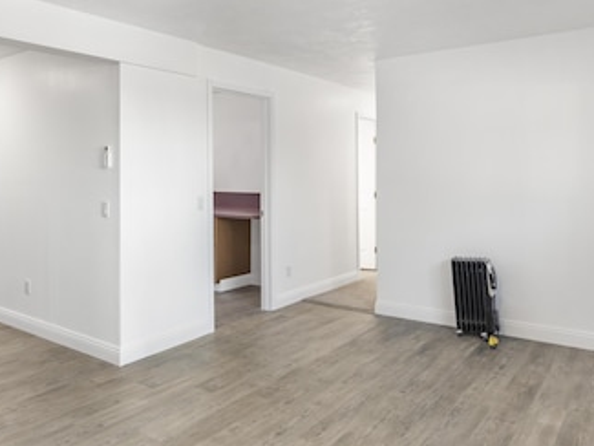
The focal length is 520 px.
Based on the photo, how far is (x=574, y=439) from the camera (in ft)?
9.06

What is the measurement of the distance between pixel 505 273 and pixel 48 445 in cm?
345

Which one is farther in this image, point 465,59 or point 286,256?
point 286,256

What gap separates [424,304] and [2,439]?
11.0 ft

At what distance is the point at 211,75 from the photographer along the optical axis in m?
4.38

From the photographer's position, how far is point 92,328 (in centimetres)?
408

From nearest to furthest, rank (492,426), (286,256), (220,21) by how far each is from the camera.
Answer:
(492,426)
(220,21)
(286,256)

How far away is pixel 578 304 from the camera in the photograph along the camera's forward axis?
13.2 ft

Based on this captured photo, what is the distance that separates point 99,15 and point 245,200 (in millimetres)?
3296

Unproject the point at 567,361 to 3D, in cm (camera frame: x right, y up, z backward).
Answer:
(195, -98, -381)

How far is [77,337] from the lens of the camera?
4.18m

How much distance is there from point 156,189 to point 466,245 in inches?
105

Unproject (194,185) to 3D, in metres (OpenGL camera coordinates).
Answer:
(-0.86, 0.34, -4.38)

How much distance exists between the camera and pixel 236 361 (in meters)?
3.93

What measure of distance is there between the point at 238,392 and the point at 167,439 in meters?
0.65

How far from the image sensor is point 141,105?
3.84 meters

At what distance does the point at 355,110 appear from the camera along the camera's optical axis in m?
6.37

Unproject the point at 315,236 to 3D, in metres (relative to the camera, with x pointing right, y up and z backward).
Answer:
(0.20, -0.12, -5.77)

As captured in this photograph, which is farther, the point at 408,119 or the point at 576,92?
the point at 408,119

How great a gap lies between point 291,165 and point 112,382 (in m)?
2.67

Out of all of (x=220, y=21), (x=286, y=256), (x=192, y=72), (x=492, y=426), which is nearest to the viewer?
(x=492, y=426)

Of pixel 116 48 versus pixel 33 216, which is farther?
pixel 33 216

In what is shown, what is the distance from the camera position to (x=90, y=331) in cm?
410
